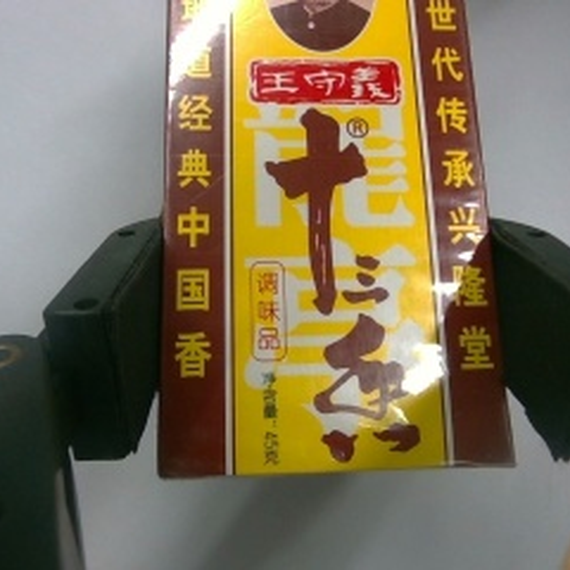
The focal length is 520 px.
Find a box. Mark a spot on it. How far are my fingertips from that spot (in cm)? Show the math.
Where the fingertips would meet: at (314, 263), depth ≈ 10.8 cm
Box: at (331, 357), depth ≈ 7.6 cm
Forward = object depth − fingertip depth = 7.6 − 10.8 = -3.2 cm
Right of the fingertips ≈ 0.1 cm
Down from the fingertips ≈ 1.5 cm
Total distance = √(forward² + right² + down²) = √((-3.2)² + 0.1² + 1.5²) = 3.5 cm
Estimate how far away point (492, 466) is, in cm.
7.6
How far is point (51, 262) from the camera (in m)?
0.138
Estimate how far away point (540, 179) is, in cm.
17.4
